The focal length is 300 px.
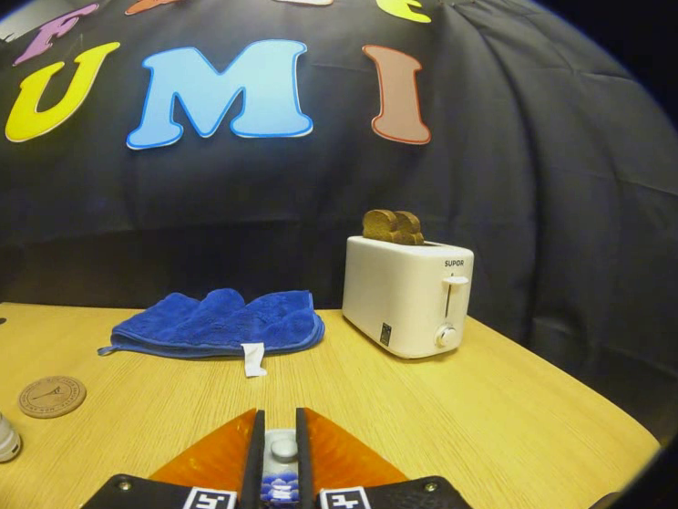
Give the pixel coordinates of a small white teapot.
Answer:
(280,489)

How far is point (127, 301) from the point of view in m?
0.499

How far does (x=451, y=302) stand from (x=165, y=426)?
15.03 inches

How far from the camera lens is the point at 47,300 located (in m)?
0.420

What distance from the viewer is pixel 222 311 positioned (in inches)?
16.58

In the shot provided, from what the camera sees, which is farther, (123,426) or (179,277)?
(179,277)

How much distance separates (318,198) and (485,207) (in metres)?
0.432

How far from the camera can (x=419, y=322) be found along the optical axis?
14.64 inches

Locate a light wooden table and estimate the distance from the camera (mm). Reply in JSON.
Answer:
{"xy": [465, 427], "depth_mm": 218}

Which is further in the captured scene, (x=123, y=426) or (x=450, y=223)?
(x=450, y=223)

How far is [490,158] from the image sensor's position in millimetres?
674

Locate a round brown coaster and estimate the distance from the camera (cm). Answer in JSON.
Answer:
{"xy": [52, 397], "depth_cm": 15.9}

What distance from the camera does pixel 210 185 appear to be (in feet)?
1.743

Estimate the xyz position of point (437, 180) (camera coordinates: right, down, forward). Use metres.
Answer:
(0.260, -0.218, 0.699)

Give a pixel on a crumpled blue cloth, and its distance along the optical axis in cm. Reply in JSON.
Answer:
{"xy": [219, 325], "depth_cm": 37.1}

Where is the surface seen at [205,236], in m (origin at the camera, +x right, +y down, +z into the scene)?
(-0.264, -0.046, 0.539)

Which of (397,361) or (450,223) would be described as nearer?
(397,361)

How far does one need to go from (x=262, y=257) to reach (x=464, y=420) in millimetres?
487

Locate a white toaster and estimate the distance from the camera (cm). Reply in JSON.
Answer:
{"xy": [408, 295], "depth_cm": 37.7}

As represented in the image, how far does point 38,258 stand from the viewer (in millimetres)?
400

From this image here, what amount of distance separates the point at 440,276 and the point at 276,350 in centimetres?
24.7

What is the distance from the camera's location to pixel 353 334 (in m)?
0.478
